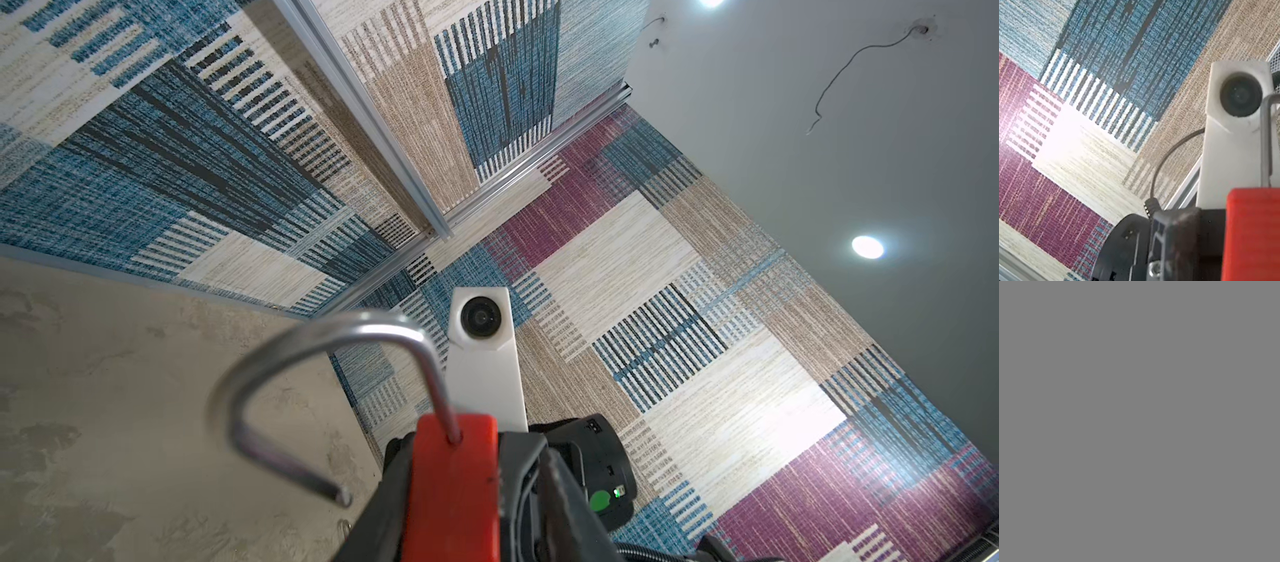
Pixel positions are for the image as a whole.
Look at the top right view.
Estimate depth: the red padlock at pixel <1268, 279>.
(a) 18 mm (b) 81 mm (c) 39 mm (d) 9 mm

b

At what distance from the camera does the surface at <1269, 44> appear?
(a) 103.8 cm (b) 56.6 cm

b

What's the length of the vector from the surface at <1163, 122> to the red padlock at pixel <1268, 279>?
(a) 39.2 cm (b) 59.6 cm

b

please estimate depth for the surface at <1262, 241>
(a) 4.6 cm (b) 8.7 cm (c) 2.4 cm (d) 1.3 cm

b

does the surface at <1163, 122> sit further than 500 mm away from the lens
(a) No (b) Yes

b

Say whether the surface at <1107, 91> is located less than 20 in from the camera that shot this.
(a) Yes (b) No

b

